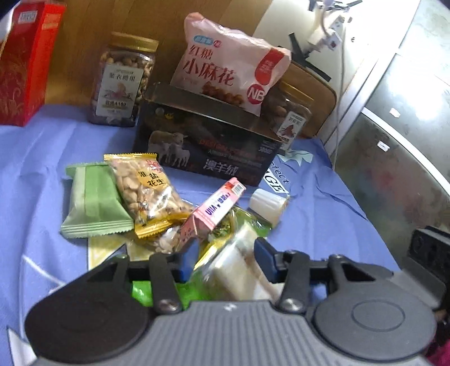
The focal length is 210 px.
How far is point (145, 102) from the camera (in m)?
0.216
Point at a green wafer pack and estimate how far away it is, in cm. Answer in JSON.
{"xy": [97, 211], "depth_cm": 14.8}
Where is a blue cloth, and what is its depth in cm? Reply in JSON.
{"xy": [324, 221], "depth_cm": 34.1}
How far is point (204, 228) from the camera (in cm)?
18.0
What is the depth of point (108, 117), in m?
0.284
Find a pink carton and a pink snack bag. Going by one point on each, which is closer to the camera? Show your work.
Pink carton: pixel (207, 215), depth: about 19.1 cm
Pink snack bag: pixel (227, 65), depth: about 33.2 cm
Depths: 19.1 < 33.2
Closer to the camera: pink carton
